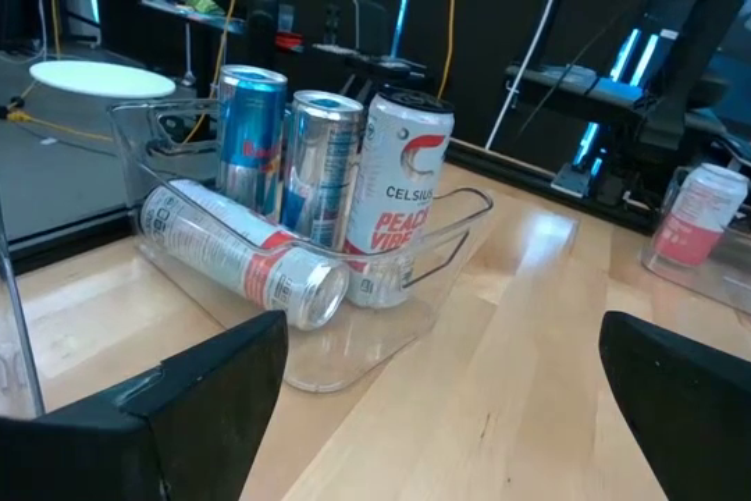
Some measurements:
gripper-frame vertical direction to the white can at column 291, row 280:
down
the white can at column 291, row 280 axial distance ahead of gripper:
0.169 m
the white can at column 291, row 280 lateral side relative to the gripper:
left
